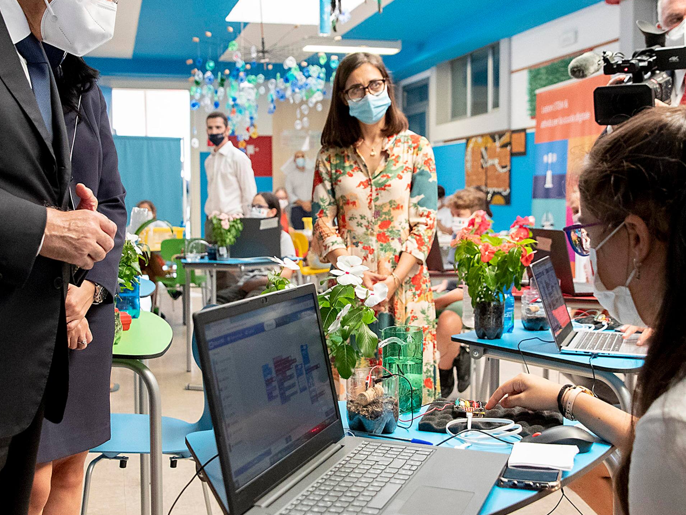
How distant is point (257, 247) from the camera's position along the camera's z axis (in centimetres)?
595

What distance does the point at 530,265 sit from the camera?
98.6 inches

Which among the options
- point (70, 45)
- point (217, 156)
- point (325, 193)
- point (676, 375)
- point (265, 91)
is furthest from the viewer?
point (265, 91)

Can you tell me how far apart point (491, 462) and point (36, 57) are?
1059 millimetres

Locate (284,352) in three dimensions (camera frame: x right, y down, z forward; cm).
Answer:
(-10, 16, 125)

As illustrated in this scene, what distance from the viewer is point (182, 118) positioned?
13.5 meters

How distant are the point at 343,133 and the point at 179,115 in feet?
37.5

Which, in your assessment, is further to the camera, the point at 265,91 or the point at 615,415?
the point at 265,91

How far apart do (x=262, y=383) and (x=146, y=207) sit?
8961 mm

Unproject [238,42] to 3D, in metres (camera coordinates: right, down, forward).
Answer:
(-1.43, -2.93, 10.22)

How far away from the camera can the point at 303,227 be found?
1081 cm

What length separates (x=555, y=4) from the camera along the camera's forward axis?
8030 mm

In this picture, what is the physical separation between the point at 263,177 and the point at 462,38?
17.2ft

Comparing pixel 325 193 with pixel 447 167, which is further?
pixel 447 167

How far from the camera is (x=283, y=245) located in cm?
631

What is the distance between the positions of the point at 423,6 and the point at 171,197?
17.5 feet

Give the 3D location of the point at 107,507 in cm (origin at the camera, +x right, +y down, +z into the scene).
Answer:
(-99, 104, 322)

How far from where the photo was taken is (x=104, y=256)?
1.37 metres

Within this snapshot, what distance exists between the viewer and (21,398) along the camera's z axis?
1173mm

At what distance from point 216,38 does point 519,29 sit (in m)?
4.28

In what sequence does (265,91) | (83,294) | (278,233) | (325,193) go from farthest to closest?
(265,91), (278,233), (325,193), (83,294)

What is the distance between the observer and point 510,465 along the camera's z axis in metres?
1.23

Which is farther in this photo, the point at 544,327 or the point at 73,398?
the point at 544,327
